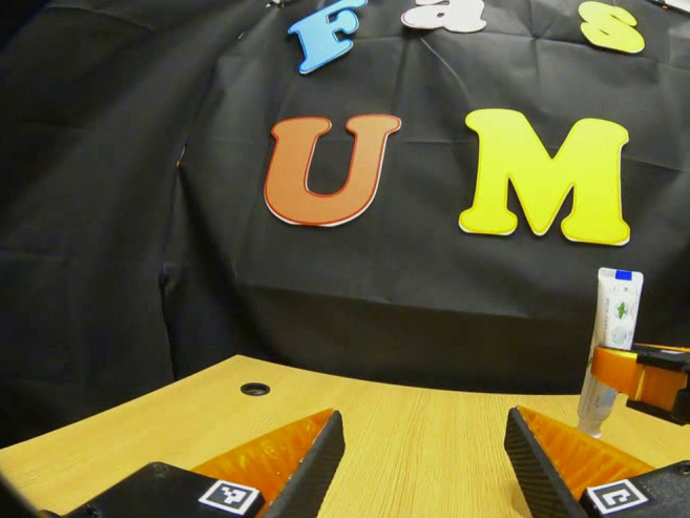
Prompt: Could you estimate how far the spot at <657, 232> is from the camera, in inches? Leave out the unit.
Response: 17.5

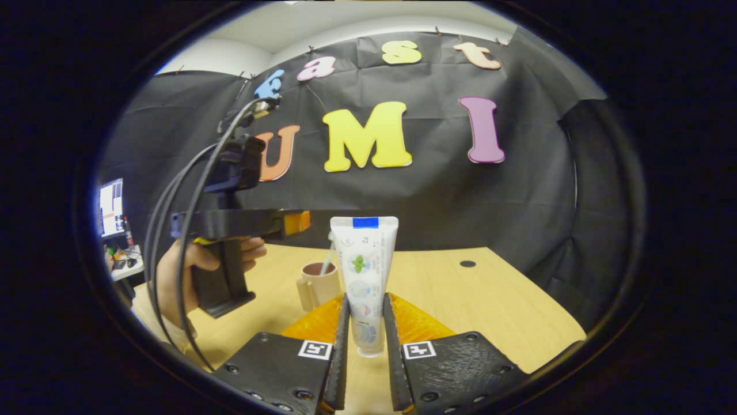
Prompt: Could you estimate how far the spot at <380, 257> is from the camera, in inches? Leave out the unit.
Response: 4.4

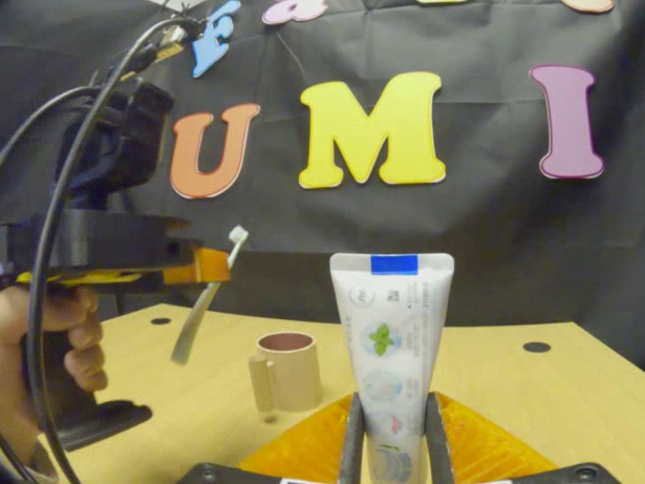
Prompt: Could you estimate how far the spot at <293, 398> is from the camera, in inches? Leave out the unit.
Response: 15.6

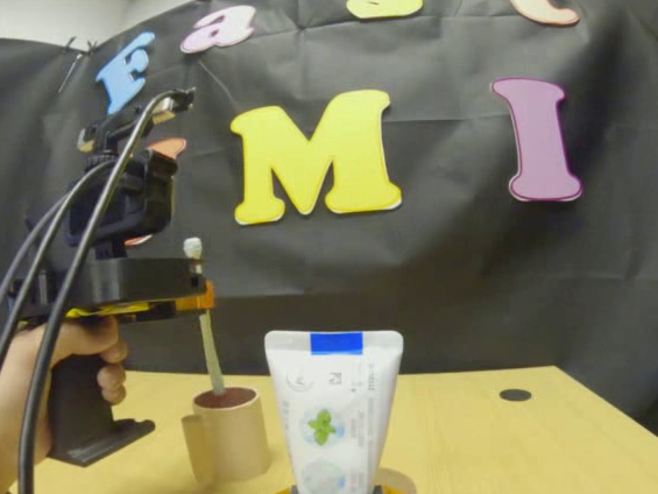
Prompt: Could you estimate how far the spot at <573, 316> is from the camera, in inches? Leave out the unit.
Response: 23.5

